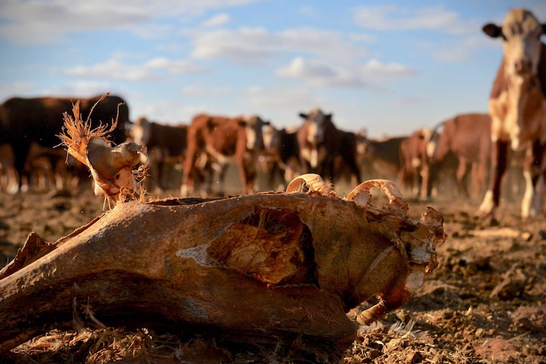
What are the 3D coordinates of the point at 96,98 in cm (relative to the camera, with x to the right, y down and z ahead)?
(-222, -105, 733)

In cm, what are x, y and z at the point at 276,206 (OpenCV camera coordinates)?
(1, 11, 259)

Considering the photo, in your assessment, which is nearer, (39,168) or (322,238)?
(322,238)

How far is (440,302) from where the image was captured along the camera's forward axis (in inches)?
192

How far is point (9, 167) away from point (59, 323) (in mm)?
20309

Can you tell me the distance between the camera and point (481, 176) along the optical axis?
20826 mm

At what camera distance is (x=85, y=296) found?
2.39 m

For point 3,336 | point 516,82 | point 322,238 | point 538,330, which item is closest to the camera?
point 3,336

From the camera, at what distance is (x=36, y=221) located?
360 inches

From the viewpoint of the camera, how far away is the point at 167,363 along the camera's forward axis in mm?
2359

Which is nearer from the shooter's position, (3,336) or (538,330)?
(3,336)

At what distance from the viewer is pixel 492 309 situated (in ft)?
15.7

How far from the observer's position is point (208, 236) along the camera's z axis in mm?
2457

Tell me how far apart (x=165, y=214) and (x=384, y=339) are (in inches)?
66.4

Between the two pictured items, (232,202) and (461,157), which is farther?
(461,157)

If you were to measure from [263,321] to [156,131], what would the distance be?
2244 cm

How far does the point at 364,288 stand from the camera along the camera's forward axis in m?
2.83

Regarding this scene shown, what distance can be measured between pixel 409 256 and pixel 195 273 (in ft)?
3.52

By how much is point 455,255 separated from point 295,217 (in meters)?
4.24

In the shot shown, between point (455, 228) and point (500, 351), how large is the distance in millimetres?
4567

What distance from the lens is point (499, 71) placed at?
1010 cm

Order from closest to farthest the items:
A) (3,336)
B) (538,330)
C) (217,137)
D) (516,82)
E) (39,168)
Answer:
(3,336) → (538,330) → (516,82) → (217,137) → (39,168)

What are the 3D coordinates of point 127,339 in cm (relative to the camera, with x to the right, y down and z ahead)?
(-63, 68, 249)
